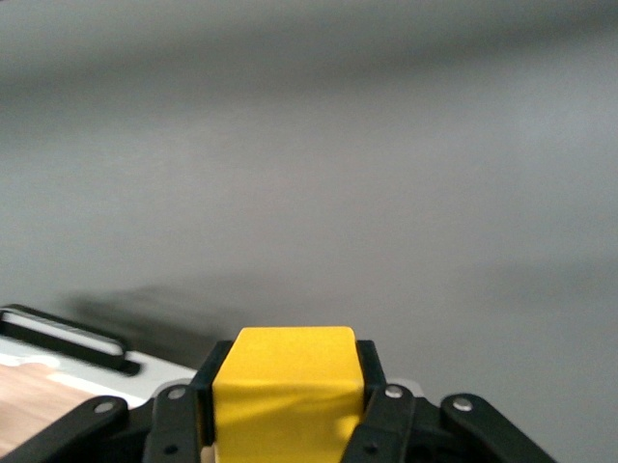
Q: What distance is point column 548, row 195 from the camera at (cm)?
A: 47.4 centimetres.
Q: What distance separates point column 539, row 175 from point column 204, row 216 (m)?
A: 0.447 metres.
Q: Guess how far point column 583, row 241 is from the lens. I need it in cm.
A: 47.9 centimetres.
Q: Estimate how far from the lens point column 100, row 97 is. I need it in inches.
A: 20.2 inches.
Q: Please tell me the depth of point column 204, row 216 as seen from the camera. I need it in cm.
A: 52.7 centimetres.
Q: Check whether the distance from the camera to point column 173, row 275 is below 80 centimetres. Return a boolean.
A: True
